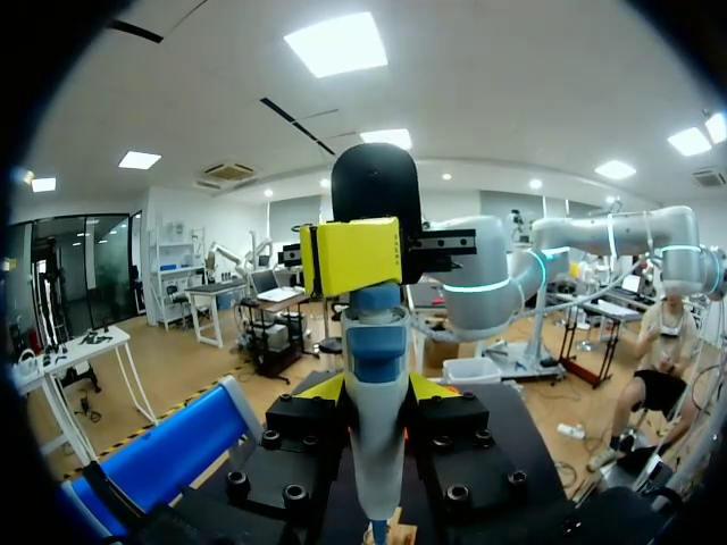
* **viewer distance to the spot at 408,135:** 2.53 metres.
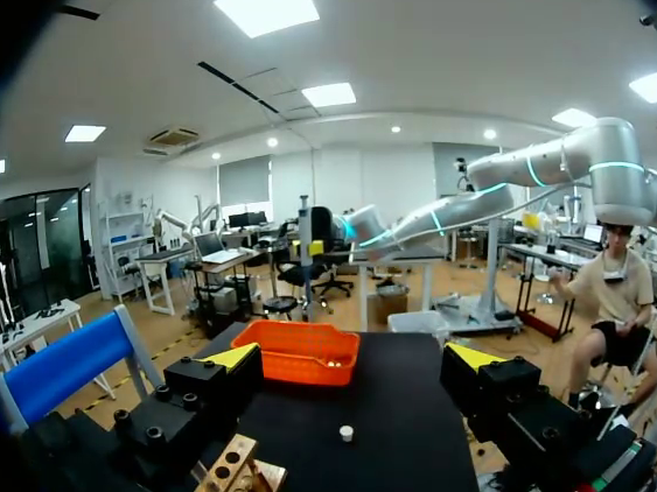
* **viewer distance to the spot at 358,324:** 2.32 metres.
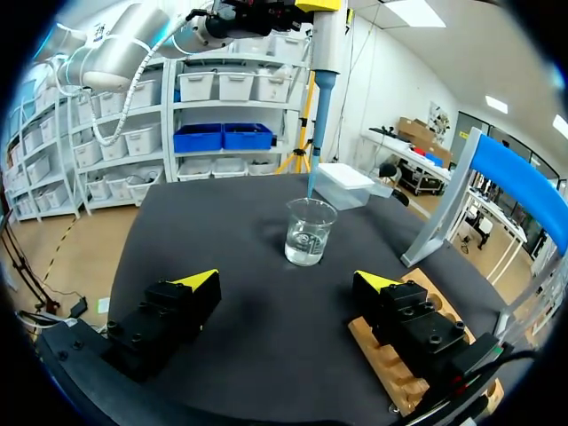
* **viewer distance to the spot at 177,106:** 1.14 metres.
